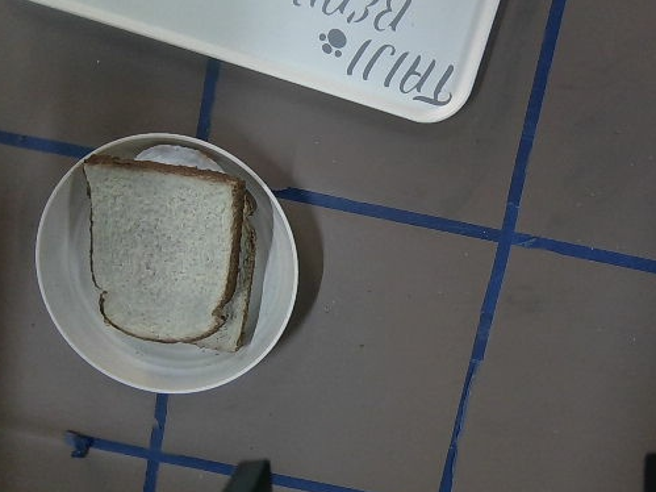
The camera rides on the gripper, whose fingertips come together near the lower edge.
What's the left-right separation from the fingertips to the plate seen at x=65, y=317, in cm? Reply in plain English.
Compared with the fingertips, the plate seen at x=65, y=317 sits off to the side by 28.2 cm left.
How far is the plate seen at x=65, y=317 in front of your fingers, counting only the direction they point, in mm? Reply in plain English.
The along-axis distance from the fingertips to the plate seen at x=65, y=317 works out to 314 mm.
